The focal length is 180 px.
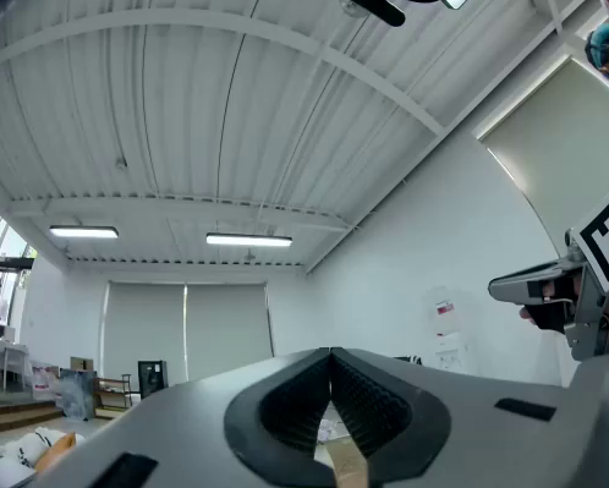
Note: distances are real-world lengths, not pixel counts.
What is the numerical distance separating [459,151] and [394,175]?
2.561 feet

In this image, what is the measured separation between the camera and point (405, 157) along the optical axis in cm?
184.9

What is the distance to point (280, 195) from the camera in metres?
2.29

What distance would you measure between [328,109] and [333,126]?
0.596 ft

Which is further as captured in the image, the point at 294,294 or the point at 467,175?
the point at 294,294

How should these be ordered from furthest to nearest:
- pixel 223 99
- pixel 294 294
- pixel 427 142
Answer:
1. pixel 294 294
2. pixel 427 142
3. pixel 223 99

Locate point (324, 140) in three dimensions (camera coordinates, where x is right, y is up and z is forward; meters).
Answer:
(0.179, 1.031, 1.700)

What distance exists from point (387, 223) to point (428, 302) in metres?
1.22

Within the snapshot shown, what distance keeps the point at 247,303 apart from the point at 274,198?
7.627 feet

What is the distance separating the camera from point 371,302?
2440 mm

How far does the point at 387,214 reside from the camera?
91.76 inches

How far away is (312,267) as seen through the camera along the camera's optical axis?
3946 mm

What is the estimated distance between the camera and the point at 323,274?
3.72 meters

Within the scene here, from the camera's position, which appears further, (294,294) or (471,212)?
(294,294)

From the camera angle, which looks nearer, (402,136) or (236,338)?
(402,136)

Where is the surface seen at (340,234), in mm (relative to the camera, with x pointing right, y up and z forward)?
(589, 164, 2989)

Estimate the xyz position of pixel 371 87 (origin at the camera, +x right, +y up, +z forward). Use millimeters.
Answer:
(516, 1335, 1243)

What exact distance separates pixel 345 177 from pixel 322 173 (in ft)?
1.02

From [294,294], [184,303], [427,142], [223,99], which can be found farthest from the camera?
[294,294]

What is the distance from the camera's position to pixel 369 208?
94.73 inches

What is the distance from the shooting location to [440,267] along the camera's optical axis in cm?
157.5

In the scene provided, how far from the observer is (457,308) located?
1.34 metres

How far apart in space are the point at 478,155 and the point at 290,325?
157.10 inches
